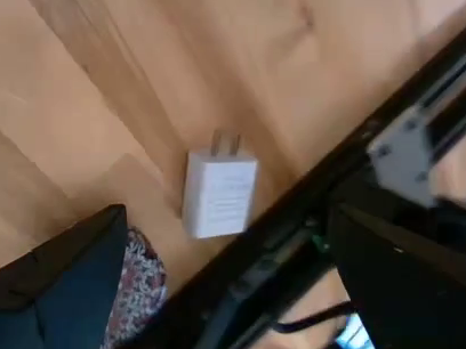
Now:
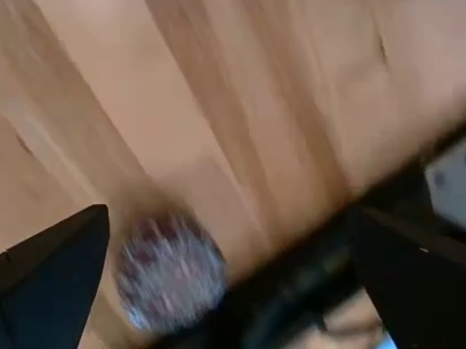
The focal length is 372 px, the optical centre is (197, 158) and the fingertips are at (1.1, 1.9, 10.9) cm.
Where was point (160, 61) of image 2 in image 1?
[51, 53]
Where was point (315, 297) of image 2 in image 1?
[268, 294]
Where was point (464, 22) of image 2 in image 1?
out of view
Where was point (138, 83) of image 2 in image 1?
[28, 84]
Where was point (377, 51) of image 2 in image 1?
[304, 24]
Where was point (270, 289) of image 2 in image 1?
[219, 292]
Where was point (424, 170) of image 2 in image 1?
[367, 144]
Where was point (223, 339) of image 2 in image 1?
out of view
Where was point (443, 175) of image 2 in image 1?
[388, 147]
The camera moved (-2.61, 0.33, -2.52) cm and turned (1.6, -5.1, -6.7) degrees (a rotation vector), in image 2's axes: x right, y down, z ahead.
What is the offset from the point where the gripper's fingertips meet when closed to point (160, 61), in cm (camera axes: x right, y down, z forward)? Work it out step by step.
Match in image 1: (51, 53)
Lens distortion: small
Without the rotation = (51, 53) rotated by (-1.6, 5.1, 6.7) degrees = (101, 53)
Parallax in x = 101 - 160 = -59 px
Pixels from centre = 101 - 197 = -96 px
Depth = (focal length * move right - pixels from centre * move ahead) / parallax = (372 * (-2.61) - (-96) * (-2.52)) / (-59) = (-970.92 - 241.92) / (-59) = -1212.84 / (-59) = 20.6 cm
Right of the camera = (x - centre x) * depth / focal length = (160 - 197) * 20.6 / 372 = -2.0 cm
Down from the camera = (y - centre y) * depth / focal length = (61 - 158) * 20.6 / 372 = -5.4 cm
From the fingertips = (right, down, depth) - fingertips = (-2.0, -5.4, 20.6) - (1.1, 1.9, 10.9) = (-3.1, -7.3, 9.7) cm
Between the fingers? no
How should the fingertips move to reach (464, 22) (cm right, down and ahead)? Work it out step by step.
Match in image 1: out of view, so can't triangulate
Estimated depth ~ 26.4 cm
Right of the camera ~ 19.2 cm
Down from the camera ~ -9.8 cm
From the fingertips = (right, down, depth) - fingertips = (19.2, -9.8, 26.4) - (1.1, 1.9, 10.9) = (18.1, -11.7, 15.5) cm
Between the fingers? no
